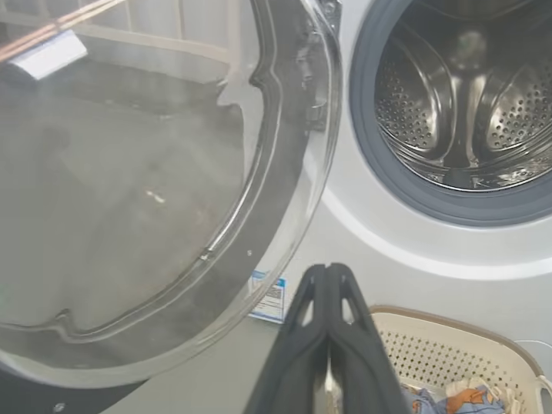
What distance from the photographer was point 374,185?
1.544ft

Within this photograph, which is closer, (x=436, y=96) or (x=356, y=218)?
(x=356, y=218)

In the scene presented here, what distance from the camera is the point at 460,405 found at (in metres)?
0.47

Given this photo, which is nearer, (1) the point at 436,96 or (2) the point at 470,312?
(2) the point at 470,312

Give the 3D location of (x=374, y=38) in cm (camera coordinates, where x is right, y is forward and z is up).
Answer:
(10.1, 37.6, 17.4)

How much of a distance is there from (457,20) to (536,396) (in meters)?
0.60

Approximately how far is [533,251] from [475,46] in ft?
1.25

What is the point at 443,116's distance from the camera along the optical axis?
0.69 meters

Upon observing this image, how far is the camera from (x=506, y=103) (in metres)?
0.65

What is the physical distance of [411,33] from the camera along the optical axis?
640mm

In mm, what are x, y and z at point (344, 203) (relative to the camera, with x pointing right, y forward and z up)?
(92, 494, 4)

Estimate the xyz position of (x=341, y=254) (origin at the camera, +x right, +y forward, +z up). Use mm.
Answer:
(92, 521, -68)

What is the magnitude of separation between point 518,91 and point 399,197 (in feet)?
1.26

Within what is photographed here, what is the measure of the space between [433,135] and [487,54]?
178 millimetres

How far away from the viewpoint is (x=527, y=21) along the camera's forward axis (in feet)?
1.82

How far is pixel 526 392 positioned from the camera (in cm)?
46.1

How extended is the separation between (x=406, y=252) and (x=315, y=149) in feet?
0.93

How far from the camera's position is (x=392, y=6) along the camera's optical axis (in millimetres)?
355

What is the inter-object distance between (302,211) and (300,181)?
0.075ft

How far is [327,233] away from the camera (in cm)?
51.1
